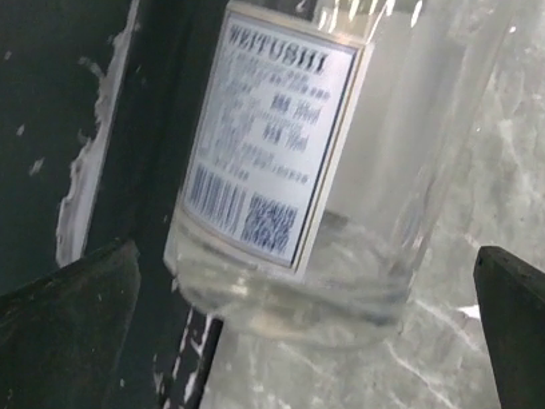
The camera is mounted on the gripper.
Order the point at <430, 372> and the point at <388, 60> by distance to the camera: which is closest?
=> point at <388, 60>
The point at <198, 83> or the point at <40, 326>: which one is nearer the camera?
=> point at <40, 326>
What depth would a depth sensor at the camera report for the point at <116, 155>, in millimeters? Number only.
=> 242
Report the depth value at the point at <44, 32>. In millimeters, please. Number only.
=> 227
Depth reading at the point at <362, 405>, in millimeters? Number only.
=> 277
